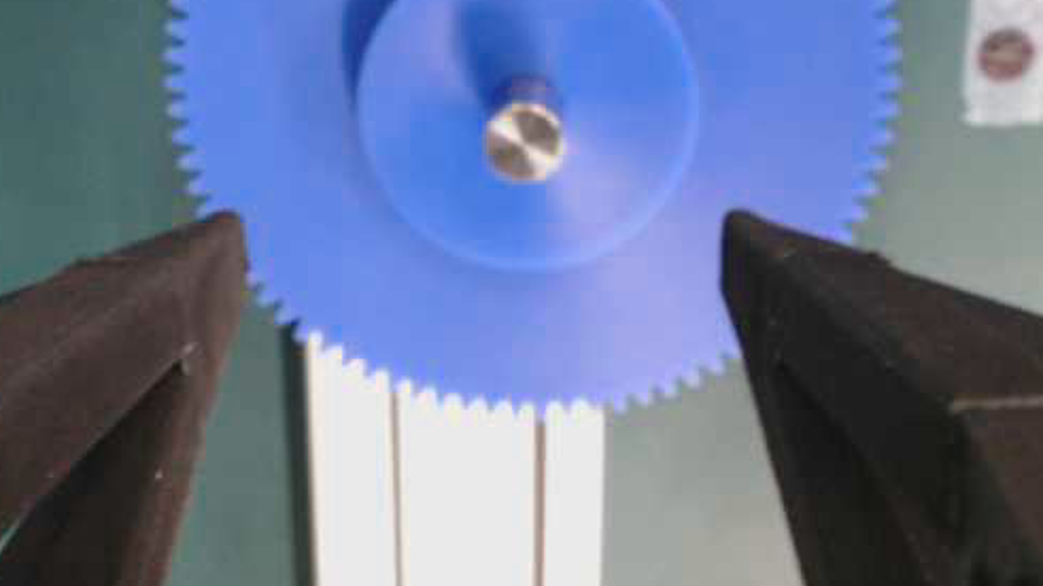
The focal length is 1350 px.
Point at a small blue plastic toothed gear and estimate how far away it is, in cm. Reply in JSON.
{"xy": [534, 3], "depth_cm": 21.4}
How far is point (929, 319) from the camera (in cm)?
11.6
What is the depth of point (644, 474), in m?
0.31
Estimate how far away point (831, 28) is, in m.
0.22
